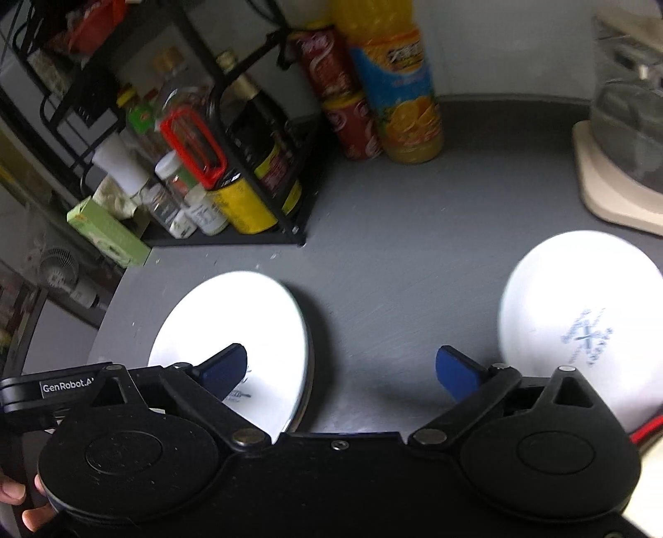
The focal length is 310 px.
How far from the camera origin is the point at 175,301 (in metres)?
0.40

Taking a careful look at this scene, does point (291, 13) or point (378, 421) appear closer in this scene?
point (378, 421)

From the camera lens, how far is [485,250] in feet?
0.90

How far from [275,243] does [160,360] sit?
20.1cm

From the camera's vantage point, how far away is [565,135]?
297mm

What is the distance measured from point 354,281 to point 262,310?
0.319ft

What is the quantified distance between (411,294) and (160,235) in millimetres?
444

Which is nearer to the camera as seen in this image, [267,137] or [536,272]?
[536,272]

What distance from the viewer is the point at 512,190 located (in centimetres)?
29.4

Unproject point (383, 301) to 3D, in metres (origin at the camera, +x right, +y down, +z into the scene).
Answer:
(0.043, 0.029, 0.286)

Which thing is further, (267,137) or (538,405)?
(267,137)

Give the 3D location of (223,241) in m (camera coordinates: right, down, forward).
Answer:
(-0.161, -0.040, 0.408)

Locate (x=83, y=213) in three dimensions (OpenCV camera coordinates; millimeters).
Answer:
(-416, -93, 368)

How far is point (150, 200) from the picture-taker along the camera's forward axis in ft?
1.26

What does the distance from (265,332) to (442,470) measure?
26.8 centimetres

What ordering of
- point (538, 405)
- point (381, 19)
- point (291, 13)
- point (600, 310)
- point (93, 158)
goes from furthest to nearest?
point (93, 158), point (291, 13), point (381, 19), point (600, 310), point (538, 405)

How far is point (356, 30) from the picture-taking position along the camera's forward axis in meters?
0.23

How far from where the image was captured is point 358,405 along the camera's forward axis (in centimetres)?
24.2

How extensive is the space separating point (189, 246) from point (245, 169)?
251mm

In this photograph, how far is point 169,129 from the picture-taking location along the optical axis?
24.4 centimetres

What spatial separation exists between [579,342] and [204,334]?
1.230ft

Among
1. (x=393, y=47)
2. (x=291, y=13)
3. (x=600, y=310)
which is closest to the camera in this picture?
(x=600, y=310)

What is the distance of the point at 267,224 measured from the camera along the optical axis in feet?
1.15
